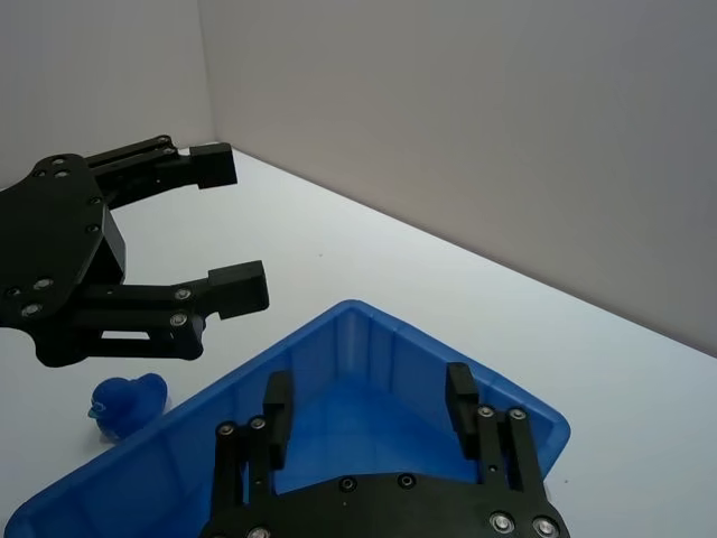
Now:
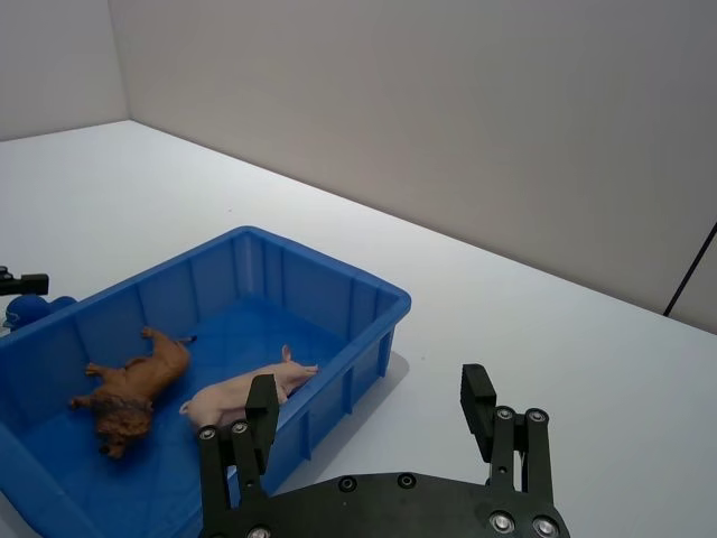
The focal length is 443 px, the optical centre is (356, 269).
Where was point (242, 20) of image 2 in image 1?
[340, 45]
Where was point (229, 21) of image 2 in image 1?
[325, 46]
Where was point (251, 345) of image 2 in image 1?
[355, 448]
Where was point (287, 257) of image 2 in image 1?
[400, 342]
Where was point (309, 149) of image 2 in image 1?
[408, 185]
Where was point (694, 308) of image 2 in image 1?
out of view
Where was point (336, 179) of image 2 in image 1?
[437, 220]
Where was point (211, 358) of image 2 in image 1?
[310, 463]
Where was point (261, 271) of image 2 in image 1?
[366, 352]
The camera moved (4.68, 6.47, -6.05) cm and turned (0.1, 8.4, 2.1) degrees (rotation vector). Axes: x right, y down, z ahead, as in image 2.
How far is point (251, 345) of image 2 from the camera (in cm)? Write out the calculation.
In image 1: (355, 448)
Lens distortion: small
Without the rotation = (355, 448) rotated by (-0.1, -8.4, -2.1) degrees = (296, 452)
Shift in y = 452 - 345 = 107 px
Pixels from centre = 452 - 269 = 183 px
Depth = (focal length * move down - pixels from centre * move ahead) / shift = (443 * 6.47 - 183 * (-6.05)) / 107 = (2866.21 - (-1107.15)) / 107 = 3973.36 / 107 = 37.1 cm
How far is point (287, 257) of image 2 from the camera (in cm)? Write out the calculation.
In image 1: (400, 342)
Lens distortion: small
Without the rotation = (400, 342) rotated by (-0.1, -8.4, -2.1) degrees = (338, 342)
Shift in y = 342 - 257 = 85 px
Pixels from centre = 342 - 269 = 73 px
Depth = (focal length * move down - pixels from centre * move ahead) / shift = (443 * 6.47 - 73 * (-6.05)) / 85 = (2866.21 - (-441.65)) / 85 = 3307.86 / 85 = 38.9 cm
